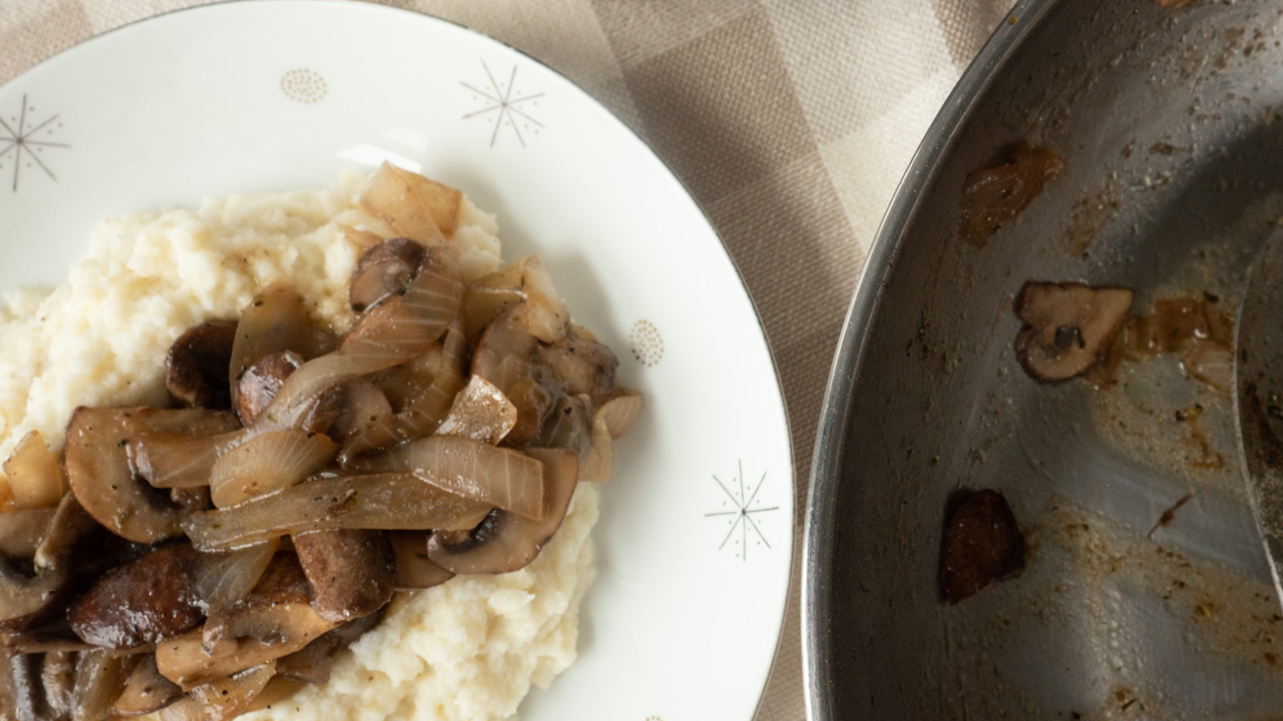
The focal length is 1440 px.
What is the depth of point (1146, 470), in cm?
32.6
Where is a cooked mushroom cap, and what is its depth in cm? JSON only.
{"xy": [142, 600], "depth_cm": 28.8}
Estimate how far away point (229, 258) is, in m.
0.306
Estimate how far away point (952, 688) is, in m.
0.303
